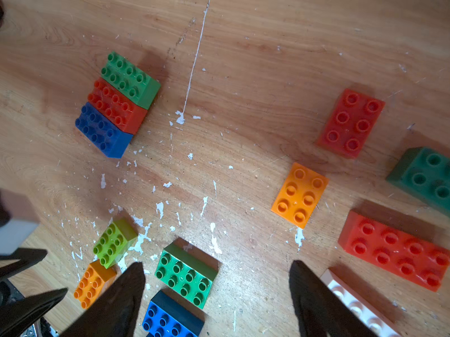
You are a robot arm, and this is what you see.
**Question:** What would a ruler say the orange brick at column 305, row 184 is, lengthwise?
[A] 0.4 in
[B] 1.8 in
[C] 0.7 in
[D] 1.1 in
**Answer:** B

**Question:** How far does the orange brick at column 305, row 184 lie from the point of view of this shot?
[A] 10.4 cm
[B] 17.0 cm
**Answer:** B

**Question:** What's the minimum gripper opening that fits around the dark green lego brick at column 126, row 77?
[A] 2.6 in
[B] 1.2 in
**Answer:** B

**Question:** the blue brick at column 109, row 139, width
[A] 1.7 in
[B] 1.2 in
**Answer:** B

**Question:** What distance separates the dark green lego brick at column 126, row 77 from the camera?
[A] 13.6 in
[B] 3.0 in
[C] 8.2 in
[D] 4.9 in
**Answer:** C

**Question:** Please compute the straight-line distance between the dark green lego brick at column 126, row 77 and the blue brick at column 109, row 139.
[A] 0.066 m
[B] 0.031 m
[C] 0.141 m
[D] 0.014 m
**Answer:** A

